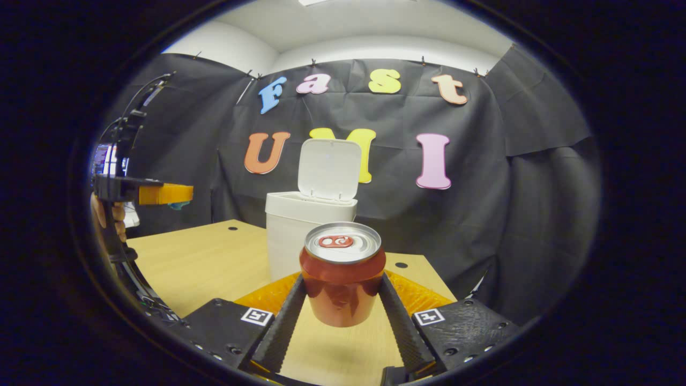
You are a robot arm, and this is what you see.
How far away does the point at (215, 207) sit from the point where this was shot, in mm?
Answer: ~977mm
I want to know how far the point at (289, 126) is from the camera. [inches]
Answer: ~35.9in
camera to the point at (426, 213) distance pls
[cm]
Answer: ~72.6cm
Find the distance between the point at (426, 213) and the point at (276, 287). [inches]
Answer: ~29.8in
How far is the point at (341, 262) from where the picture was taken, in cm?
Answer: ~9.3cm
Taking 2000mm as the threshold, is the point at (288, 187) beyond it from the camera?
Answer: no
